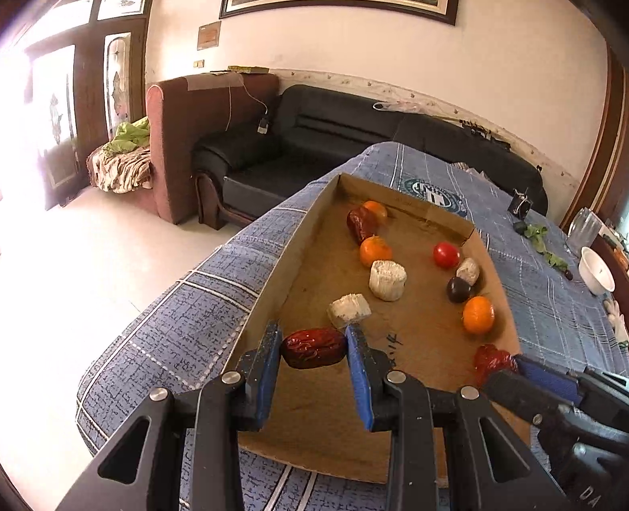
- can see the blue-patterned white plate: N
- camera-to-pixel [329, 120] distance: 134.8 cm
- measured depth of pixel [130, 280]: 106.2 cm
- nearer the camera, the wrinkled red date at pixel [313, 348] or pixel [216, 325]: The wrinkled red date at pixel [313, 348]
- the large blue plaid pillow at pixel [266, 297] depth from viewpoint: No large blue plaid pillow in this image
